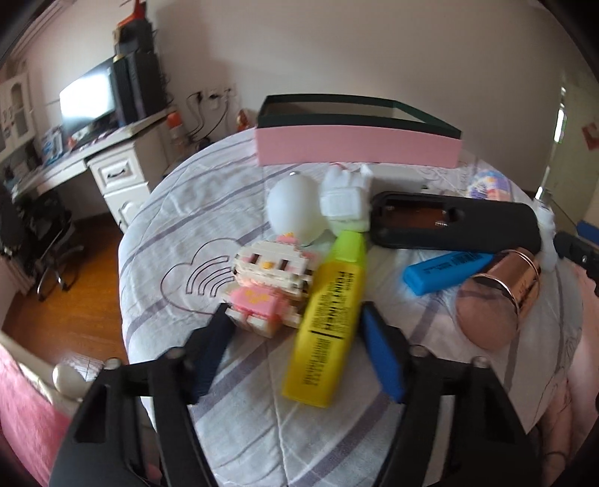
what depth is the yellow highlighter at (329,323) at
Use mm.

The yellow highlighter at (329,323) lies at roughly 98mm from the camera.

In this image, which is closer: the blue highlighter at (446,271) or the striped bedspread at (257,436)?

Measured from the camera, the closer of the blue highlighter at (446,271) and the striped bedspread is the striped bedspread.

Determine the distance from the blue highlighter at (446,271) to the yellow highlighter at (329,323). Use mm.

Measured point to point, the blue highlighter at (446,271) and the yellow highlighter at (329,323) are 82mm apart.

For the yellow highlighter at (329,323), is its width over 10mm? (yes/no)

yes

